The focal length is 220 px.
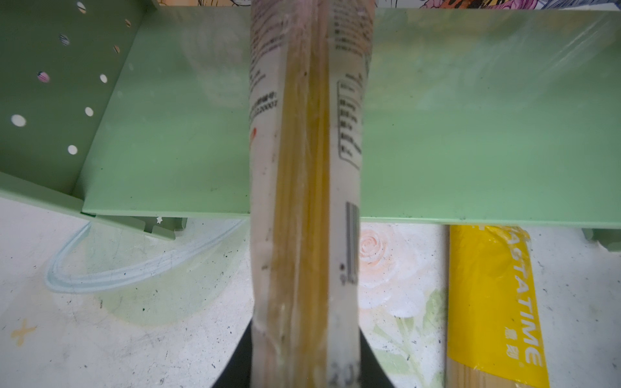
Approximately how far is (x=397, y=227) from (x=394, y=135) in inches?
5.54

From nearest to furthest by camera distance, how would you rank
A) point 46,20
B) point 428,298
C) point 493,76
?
point 46,20 < point 493,76 < point 428,298

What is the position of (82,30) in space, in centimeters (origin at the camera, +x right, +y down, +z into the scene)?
(-15.7, -10.4, 15.5)

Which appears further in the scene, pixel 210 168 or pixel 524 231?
pixel 524 231

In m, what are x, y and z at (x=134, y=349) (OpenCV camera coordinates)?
(-0.174, 0.157, 0.225)

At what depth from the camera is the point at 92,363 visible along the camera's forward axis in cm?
22.1

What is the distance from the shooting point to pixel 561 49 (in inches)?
7.41

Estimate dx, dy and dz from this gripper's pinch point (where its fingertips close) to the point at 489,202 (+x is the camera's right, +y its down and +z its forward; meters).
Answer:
(0.123, -0.042, 0.049)

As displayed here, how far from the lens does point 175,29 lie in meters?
0.204

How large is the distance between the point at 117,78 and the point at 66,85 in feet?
0.142

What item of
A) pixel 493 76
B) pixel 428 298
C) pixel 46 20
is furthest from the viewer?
pixel 428 298

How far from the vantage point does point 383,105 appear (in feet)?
0.558

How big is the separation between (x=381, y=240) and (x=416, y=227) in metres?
0.047

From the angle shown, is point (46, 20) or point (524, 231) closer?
point (46, 20)

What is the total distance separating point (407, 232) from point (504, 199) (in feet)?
0.418

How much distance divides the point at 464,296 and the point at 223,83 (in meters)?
0.293

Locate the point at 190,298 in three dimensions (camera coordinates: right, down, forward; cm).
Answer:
(-12.3, 11.5, 24.1)

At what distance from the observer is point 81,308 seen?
23.9 centimetres

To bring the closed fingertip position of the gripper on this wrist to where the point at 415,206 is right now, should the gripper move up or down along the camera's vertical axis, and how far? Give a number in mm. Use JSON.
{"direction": "up", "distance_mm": 39}

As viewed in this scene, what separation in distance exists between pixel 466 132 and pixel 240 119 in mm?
170

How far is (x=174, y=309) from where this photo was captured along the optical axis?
0.237 meters

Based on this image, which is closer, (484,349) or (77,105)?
(77,105)

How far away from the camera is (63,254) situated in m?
0.258

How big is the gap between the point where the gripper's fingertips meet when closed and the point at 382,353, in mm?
186

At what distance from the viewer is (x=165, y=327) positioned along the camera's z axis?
0.232m

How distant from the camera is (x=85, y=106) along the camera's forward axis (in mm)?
158

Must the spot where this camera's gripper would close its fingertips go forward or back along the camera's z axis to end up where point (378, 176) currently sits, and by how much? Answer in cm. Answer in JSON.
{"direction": "forward", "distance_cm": 5.6}
